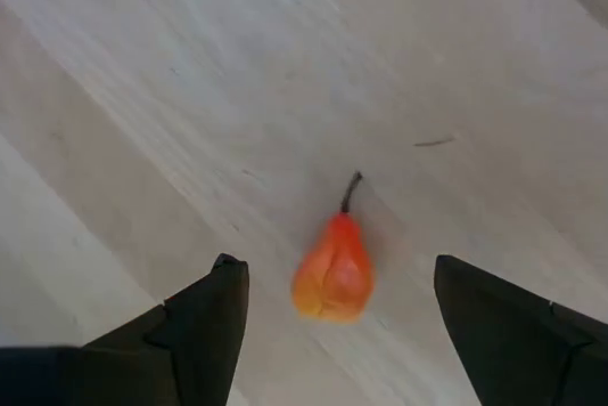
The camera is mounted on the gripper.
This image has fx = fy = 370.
1. In the picture from the camera on the wrist, what's the up/down difference between the long red-orange-yellow toy fruit seen at (334,275) and the gripper's direction line? Answer in millimeters. A rough figure will do. Answer in JSON. Positive means up.
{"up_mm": -5}
